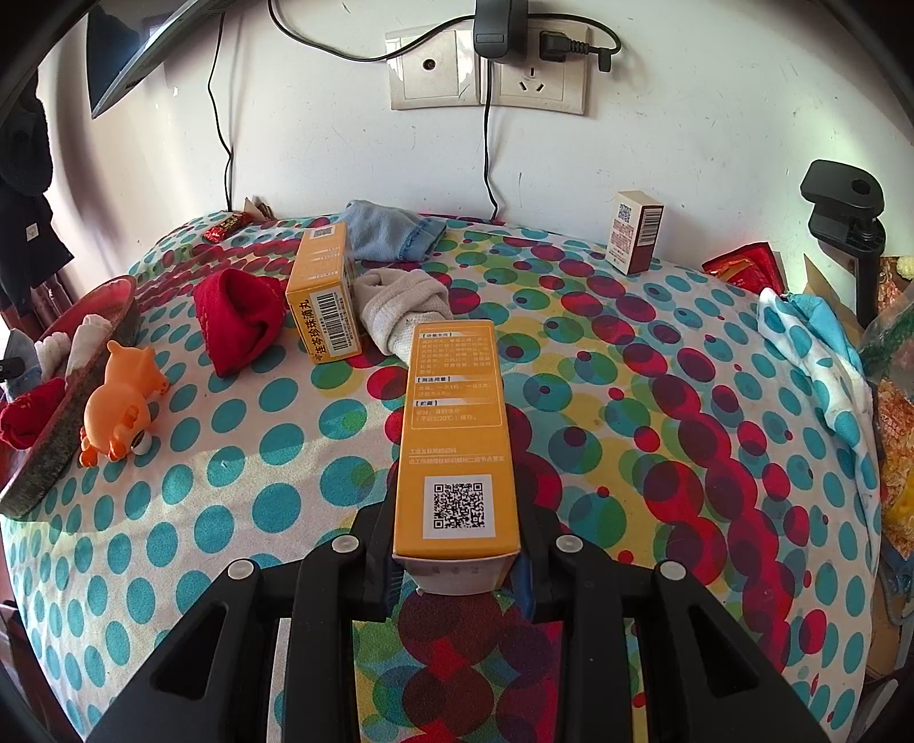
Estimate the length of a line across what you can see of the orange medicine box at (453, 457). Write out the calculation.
True span ≈ 2.9 cm
Endpoints: (400, 457), (510, 457)
Span in the image = 510 − 400 = 110 px
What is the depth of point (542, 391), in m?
0.17
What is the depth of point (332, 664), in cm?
4.3
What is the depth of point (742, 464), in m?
0.13
